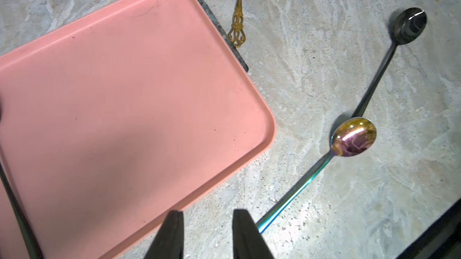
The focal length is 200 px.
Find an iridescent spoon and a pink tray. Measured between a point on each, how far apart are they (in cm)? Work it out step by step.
Iridescent spoon: pixel (353, 138), depth ≈ 24.8 cm
Pink tray: pixel (136, 113), depth ≈ 25.9 cm
Difference in the image plane ≈ 27.1 cm
Depth difference = 25.9 - 24.8 = 1.1 cm
Distance = sqrt(difference in the image plane^2 + depth difference^2) = sqrt(27.1^2 + 1.1^2) = 27.1 cm
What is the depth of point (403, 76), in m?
0.301
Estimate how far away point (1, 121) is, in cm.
24.8
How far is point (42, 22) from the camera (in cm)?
29.0
